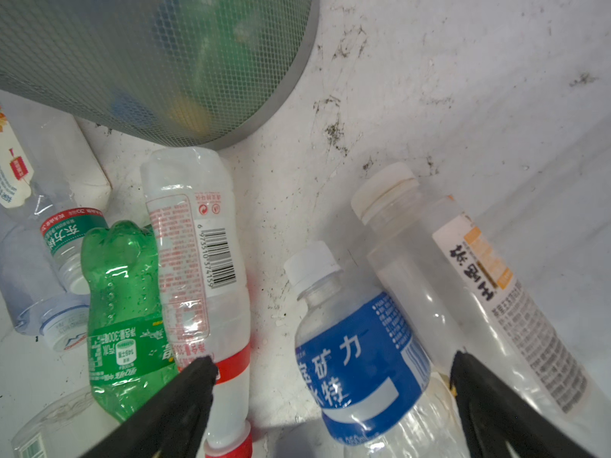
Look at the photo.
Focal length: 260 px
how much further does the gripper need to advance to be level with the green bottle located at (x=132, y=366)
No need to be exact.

About 2 inches along the axis.

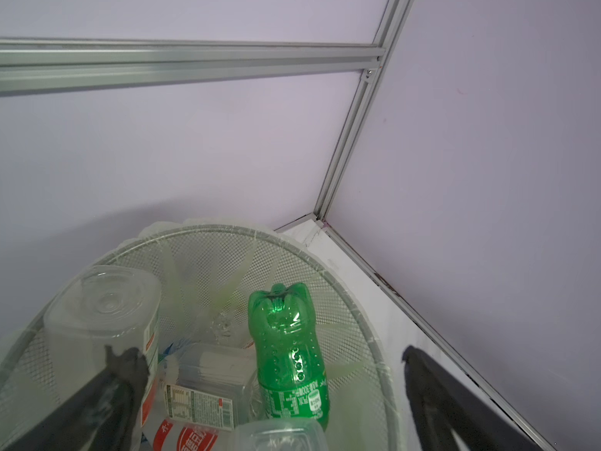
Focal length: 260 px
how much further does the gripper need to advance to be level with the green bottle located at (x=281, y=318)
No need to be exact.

About 4 inches along the axis.

